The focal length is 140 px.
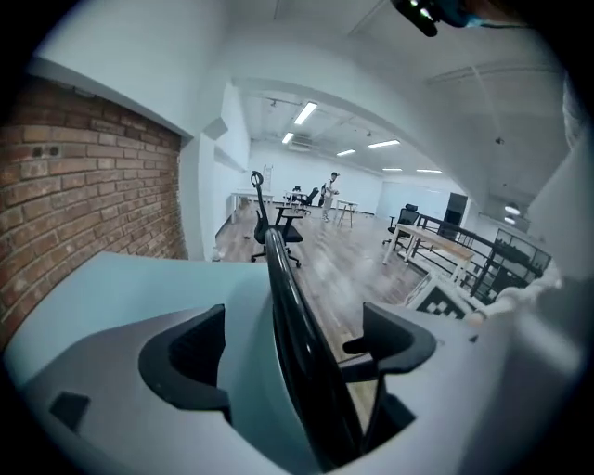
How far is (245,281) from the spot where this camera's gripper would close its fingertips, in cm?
33.7

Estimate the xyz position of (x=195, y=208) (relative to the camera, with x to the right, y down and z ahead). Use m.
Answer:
(-0.956, -0.276, 1.150)

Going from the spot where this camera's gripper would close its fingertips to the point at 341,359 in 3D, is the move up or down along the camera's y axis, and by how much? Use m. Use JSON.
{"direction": "down", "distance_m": 0.820}

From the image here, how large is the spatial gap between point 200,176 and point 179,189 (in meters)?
0.235

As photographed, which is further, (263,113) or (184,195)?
(263,113)

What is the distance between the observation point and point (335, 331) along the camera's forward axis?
1.016 m

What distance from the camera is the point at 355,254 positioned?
251.7 centimetres

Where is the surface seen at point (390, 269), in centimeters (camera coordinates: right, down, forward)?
(159.7, 54.9, 209.7)

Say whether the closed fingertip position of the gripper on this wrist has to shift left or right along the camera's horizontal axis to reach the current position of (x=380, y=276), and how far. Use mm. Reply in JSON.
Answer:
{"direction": "right", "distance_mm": 1253}

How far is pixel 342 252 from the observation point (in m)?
2.543

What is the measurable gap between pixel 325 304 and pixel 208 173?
1811 millimetres

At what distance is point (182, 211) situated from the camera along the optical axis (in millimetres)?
1121

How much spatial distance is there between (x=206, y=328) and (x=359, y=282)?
193.3 centimetres

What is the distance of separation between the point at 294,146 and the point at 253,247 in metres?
5.302

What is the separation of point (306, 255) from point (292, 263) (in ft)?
1.204

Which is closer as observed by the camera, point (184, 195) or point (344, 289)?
point (184, 195)

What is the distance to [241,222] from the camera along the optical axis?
3.421 metres

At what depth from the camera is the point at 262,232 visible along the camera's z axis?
1.572 metres

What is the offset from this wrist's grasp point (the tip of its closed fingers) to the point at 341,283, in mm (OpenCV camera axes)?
(552, 525, 1553)

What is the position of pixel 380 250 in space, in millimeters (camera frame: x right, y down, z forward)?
(1839, 300, 2809)

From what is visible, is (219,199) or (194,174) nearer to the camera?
(194,174)

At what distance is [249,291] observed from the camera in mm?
360

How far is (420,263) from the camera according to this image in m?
2.253

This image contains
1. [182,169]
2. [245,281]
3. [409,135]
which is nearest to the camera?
[245,281]

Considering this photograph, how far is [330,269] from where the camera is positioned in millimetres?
1951

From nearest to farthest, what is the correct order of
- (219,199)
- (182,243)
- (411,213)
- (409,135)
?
(182,243) < (409,135) < (219,199) < (411,213)

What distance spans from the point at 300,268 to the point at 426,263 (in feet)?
8.705
